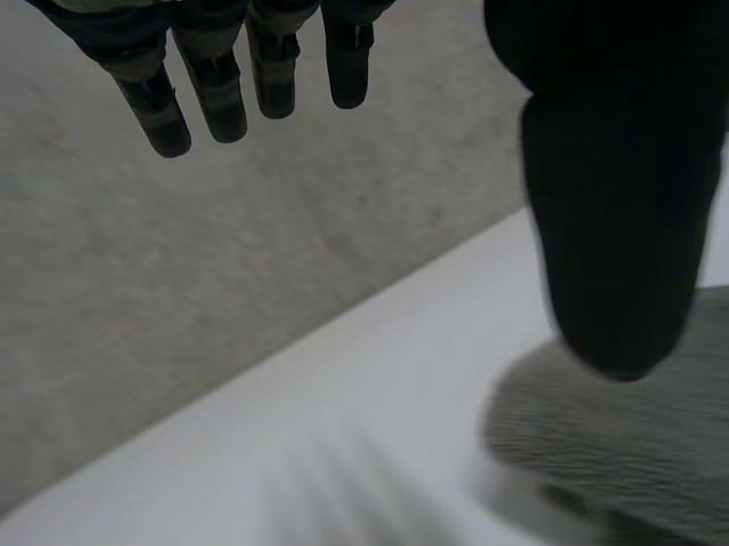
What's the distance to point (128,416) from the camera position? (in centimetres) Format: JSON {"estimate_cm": 62.1}
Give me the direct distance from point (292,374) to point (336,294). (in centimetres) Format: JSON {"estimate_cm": 16.7}
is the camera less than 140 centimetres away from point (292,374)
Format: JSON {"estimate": true}
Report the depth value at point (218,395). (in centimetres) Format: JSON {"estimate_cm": 63.8}
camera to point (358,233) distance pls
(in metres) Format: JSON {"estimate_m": 0.730}
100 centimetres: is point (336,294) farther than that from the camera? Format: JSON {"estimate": false}
